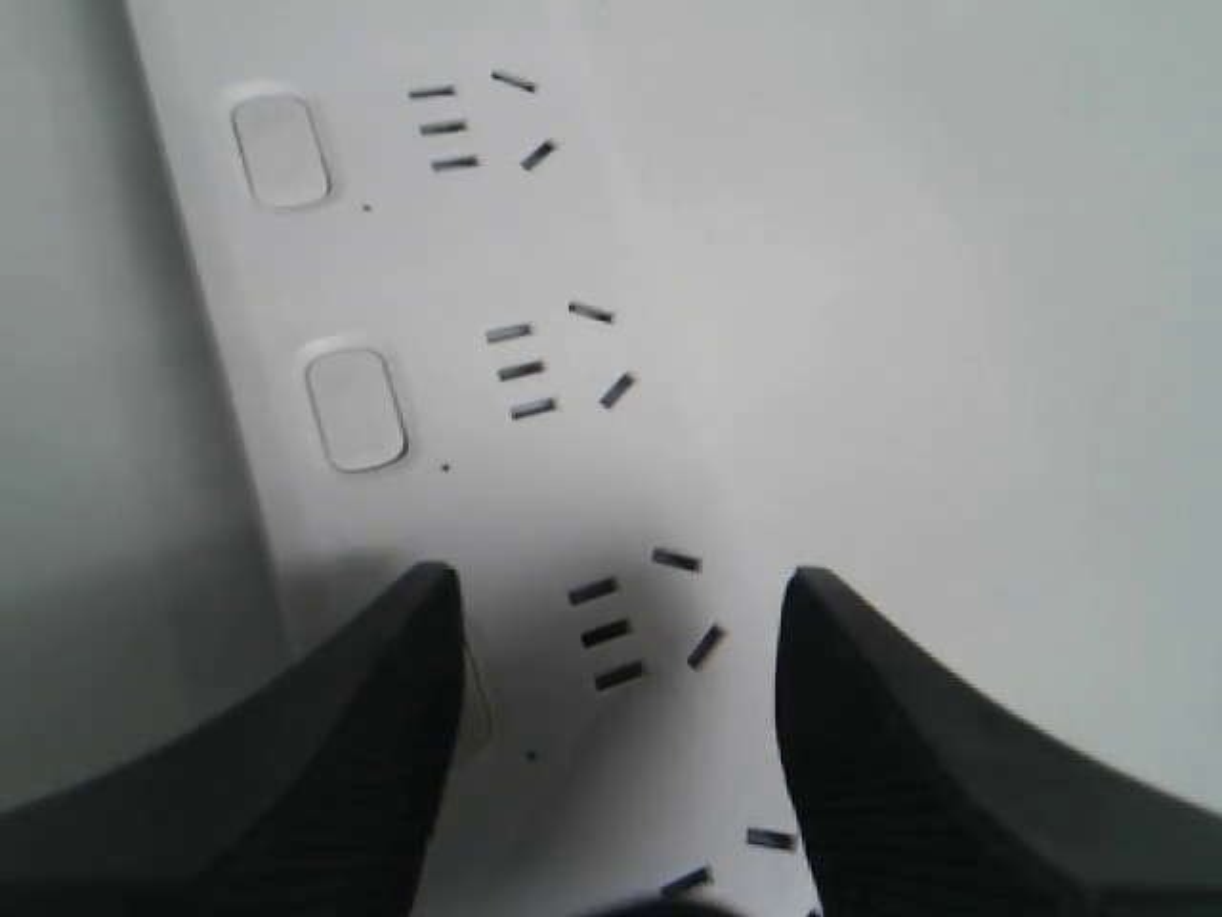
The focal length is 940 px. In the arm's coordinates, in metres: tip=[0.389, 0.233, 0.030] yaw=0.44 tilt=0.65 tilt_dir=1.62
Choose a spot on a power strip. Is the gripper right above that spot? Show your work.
Power strip: pixel (480, 499)
Going straight down, the gripper lands at: (583, 679)
Offset right in the picture ≈ -0.015 m
Offset up in the picture ≈ 0.026 m
Picture right, in the arm's axes = (cos(yaw), sin(yaw)) = (cos(0.44), sin(0.44)) = (0.905, 0.426)
Picture up, in the arm's axes = (-sin(yaw), cos(yaw)) = (-0.426, 0.905)
Move = offset right × picture right + offset up × picture up = -0.015 × (0.905, 0.426) + 0.026 × (-0.426, 0.905) = (-0.025, 0.017) m
New position = tip + move = (0.389, 0.233) + (-0.025, 0.017) = (0.364, 0.250) m
Distance to move = √((-0.025)² + 0.017²) = 0.030 m
Lined up (within 0.02 m)? 0.030 ≥ 0.02, so no
